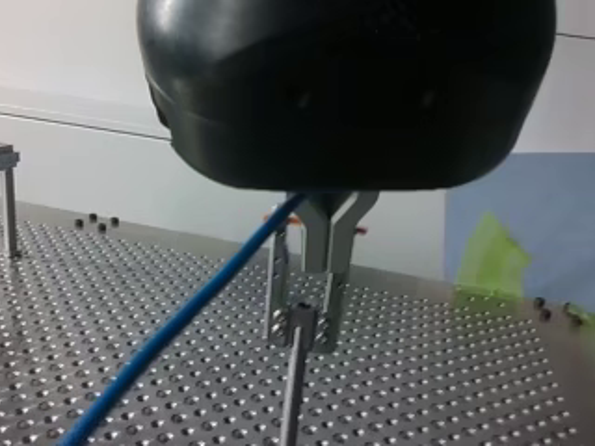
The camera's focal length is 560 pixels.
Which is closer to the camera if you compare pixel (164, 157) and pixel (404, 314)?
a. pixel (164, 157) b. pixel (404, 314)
b. pixel (404, 314)
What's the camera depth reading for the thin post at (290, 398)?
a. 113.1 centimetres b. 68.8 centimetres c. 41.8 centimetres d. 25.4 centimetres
d. 25.4 centimetres
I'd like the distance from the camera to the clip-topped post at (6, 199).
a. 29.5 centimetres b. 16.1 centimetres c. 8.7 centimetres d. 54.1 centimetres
d. 54.1 centimetres
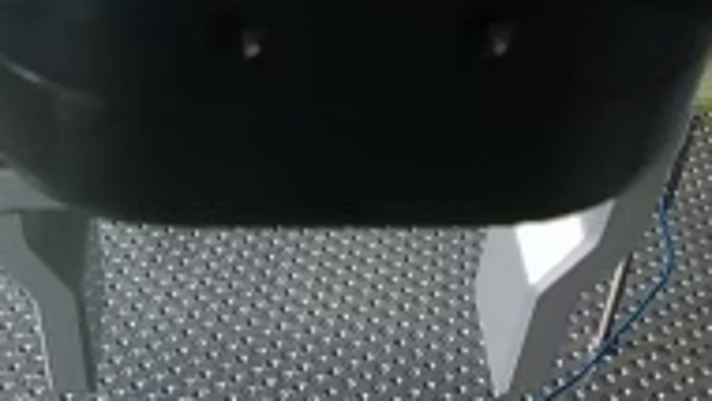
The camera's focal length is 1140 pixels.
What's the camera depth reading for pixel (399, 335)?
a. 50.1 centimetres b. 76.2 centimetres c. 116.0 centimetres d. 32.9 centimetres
b. 76.2 centimetres
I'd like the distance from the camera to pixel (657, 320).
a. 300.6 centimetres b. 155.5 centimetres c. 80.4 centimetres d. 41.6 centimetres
c. 80.4 centimetres
